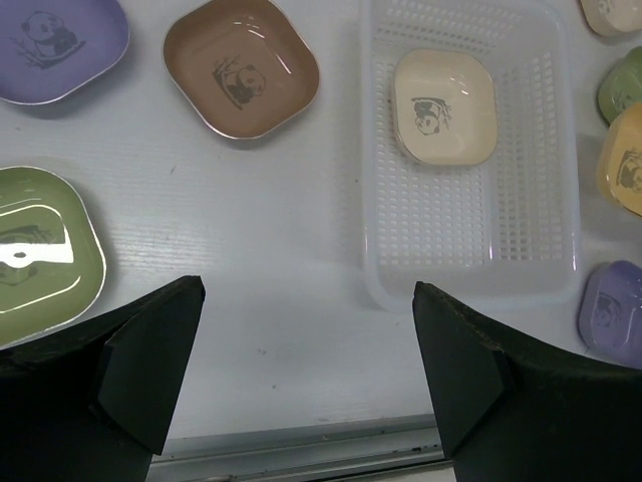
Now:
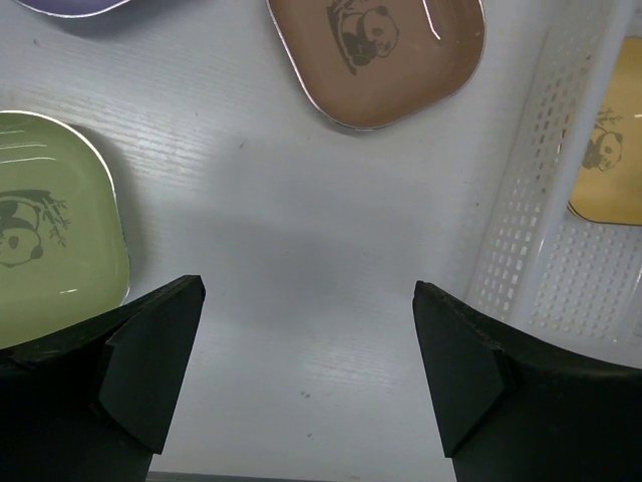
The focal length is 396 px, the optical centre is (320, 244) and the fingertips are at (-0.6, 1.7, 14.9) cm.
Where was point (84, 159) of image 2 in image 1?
[64, 198]
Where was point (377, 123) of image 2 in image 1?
[262, 132]
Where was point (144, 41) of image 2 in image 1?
[92, 115]
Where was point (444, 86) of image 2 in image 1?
[303, 103]
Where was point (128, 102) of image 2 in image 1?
[89, 157]
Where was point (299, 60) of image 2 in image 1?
[200, 107]
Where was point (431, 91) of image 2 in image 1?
[296, 108]
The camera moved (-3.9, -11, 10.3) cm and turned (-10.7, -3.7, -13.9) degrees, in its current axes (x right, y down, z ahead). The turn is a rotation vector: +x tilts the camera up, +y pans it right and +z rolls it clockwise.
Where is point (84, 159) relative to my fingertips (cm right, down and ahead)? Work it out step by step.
Match in image 1: (64, 198)
Lens distortion: small
With the camera's turn undone = (64, 198) rotated by (10.7, 3.7, 13.9) degrees = (114, 65)
Parallax in y = 65 − 159 = -94 px
Pixels from centre = 65 − 244 = -179 px
Depth = (focal length × move down − pixels from centre × move ahead) / parallax = (396 × (-11) − (-179) × 10.3) / (-94) = (-4356 − (-1843.7)) / (-94) = -2512.3 / (-94) = 26.7 cm
Right of the camera ≈ -16.1 cm
Down from the camera ≈ -5.9 cm
Offset = (right, down, depth) − fingertips = (-16.1, -5.9, 26.7) − (-0.6, 1.7, 14.9) = (-15.5, -7.6, 11.8) cm
Between the fingers? no
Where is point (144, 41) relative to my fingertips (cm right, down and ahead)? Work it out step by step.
Match in image 1: (92, 115)
Lens distortion: small
With the camera's turn undone = (92, 115) rotated by (10.7, 3.7, 13.9) degrees = (154, -20)
Parallax in y = -20 − 41 = -61 px
Pixels from centre = -20 − 244 = -264 px
Depth = (focal length × move down − pixels from centre × move ahead) / parallax = (396 × (-11) − (-264) × 10.3) / (-61) = (-4356 − (-2719.2)) / (-61) = -1636.8 / (-61) = 26.8 cm
Right of the camera ≈ -12.1 cm
Down from the camera ≈ -13.9 cm
Offset = (right, down, depth) − fingertips = (-12.1, -13.9, 26.8) − (-0.6, 1.7, 14.9) = (-11.5, -15.6, 11.9) cm
Between the fingers? no
